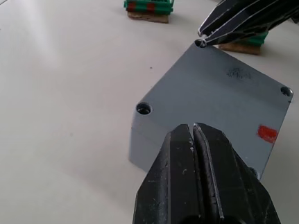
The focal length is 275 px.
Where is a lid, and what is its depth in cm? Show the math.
Pixel: (218, 102)
Edges: (151, 89), (275, 139)
Span in the image = √((275 − 151)² + (139 − 89)²) = 134 px
Actual span ≈ 7.3 cm
Depth = focal length × actual span ÷ span in the image = 275 × 7.3 ÷ 134 = 15.0 cm
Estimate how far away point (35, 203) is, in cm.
16.1
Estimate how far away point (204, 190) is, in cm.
6.5
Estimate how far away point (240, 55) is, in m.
0.269
